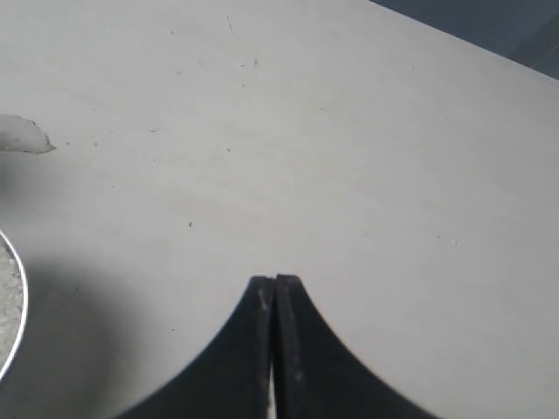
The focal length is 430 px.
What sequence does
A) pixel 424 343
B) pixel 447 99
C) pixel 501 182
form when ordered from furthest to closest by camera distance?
pixel 447 99 → pixel 501 182 → pixel 424 343

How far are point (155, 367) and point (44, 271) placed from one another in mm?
101

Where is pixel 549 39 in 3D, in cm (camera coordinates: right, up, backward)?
(56.0, 31.4, -89.6)

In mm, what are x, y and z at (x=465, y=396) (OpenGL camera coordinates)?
(153, -168, -356)

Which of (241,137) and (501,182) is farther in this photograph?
(501,182)

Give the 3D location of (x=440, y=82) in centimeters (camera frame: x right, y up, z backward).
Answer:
(20.1, 13.5, -53.6)

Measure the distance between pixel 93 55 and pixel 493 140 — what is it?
0.447 m

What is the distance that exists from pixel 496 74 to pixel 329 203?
34.8 centimetres

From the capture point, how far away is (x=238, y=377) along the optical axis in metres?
0.070

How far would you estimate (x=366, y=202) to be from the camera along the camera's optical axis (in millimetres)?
415

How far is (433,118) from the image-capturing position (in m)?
0.501

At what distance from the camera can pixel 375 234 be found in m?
0.401

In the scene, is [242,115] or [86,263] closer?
[86,263]

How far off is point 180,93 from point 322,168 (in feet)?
0.499

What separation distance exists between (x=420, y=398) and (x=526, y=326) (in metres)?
0.141

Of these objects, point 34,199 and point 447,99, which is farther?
point 447,99

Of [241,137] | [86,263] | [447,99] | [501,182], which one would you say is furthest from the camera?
[447,99]

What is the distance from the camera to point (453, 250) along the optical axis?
0.422 meters

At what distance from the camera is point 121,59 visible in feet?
1.319

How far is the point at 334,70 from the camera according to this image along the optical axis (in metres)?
0.486

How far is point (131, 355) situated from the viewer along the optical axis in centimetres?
29.3

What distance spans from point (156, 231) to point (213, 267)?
52mm

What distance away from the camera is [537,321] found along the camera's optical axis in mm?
415
